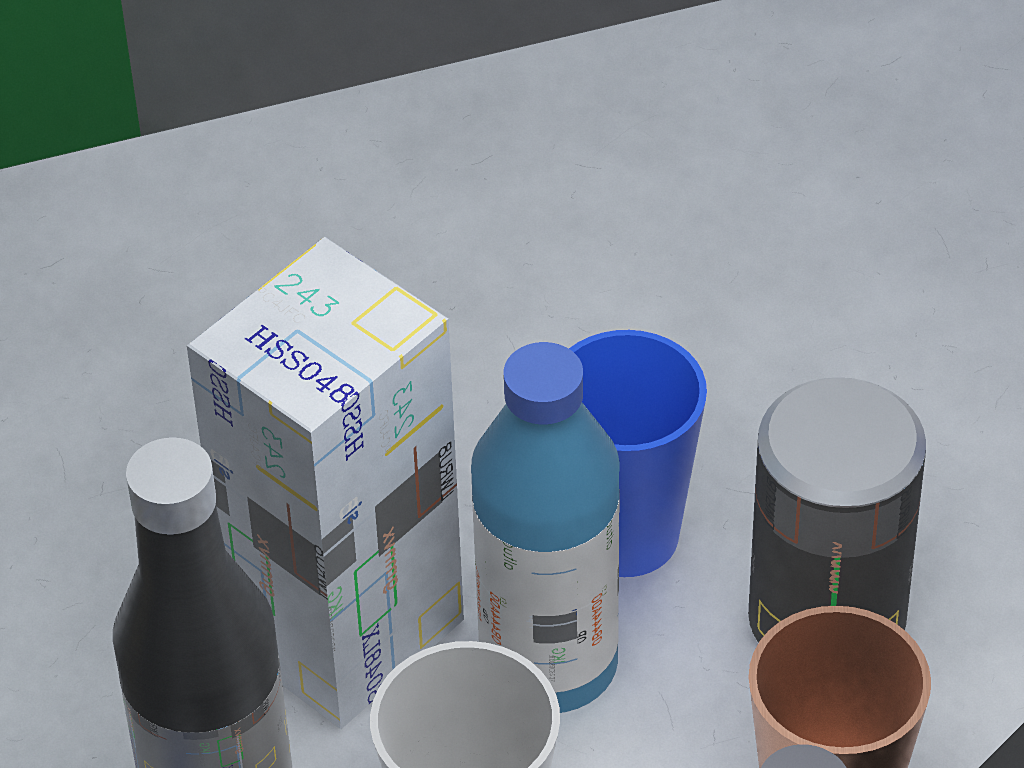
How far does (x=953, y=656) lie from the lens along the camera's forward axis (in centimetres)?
140.1

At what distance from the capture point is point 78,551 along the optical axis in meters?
1.446

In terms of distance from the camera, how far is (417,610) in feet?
4.526

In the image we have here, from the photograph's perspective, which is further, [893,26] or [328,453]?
[893,26]

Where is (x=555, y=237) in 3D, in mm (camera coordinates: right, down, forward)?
(20, -68, 1562)

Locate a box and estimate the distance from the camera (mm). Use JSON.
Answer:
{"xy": [336, 470], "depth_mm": 1268}

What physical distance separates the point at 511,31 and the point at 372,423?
5.267 ft

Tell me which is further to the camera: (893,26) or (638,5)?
(638,5)

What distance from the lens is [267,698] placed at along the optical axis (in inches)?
49.35

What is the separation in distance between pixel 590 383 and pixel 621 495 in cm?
5.4

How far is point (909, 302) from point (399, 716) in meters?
0.356

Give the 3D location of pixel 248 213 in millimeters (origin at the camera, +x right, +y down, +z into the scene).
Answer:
(-123, -80, 1576)

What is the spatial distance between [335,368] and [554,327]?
0.923 feet

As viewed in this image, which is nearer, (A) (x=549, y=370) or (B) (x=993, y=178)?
(A) (x=549, y=370)

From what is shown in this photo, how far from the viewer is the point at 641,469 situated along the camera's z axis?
53.71 inches

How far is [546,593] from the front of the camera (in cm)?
132.4

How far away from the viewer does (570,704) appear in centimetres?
138.3

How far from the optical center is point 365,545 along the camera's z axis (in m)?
1.316
